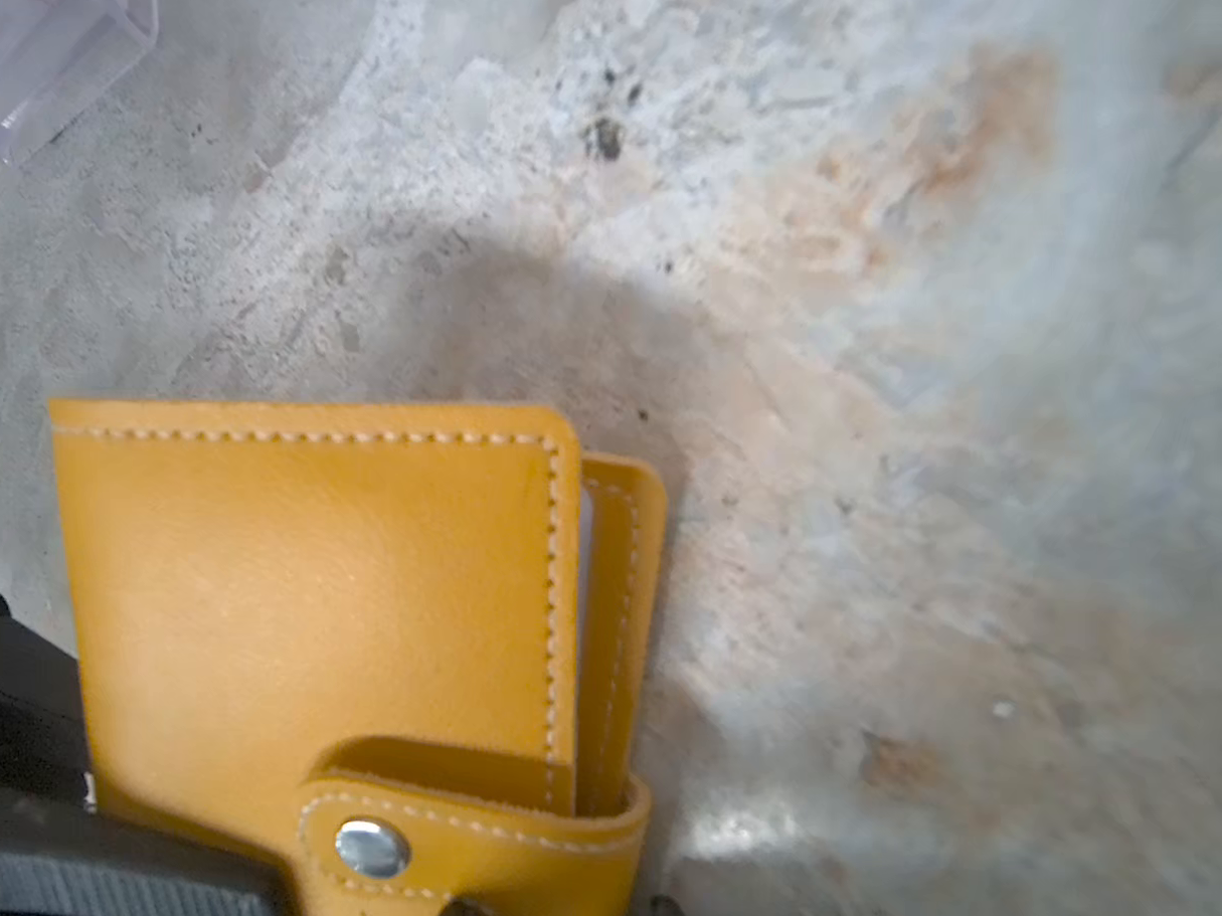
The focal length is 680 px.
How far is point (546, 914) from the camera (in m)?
0.09
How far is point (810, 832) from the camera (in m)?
0.08
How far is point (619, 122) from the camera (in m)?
0.09
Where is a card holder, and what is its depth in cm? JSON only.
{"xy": [357, 647], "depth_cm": 8.4}
